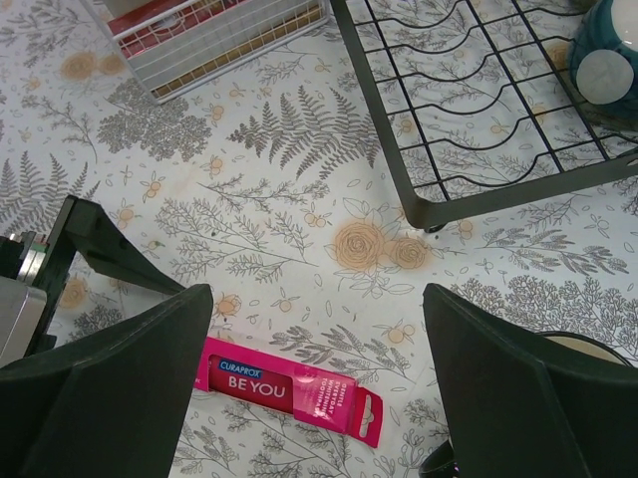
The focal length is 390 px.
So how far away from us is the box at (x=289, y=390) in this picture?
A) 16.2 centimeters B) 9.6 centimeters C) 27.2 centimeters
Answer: C
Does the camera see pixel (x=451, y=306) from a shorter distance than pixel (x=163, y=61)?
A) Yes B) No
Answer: A
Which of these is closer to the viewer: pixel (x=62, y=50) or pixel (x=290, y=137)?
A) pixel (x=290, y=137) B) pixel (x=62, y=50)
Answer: A
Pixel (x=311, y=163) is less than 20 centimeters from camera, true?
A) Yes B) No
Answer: B
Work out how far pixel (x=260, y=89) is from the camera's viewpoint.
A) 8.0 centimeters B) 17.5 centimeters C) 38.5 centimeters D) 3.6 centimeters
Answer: C
